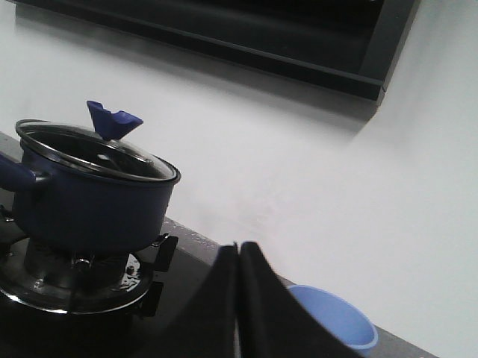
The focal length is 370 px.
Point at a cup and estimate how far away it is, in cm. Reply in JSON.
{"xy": [337, 316], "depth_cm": 33.0}
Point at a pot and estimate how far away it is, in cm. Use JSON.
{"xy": [93, 194], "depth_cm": 33.0}
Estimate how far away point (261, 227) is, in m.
0.615
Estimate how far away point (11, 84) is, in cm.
84.1
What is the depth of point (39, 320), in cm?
33.8
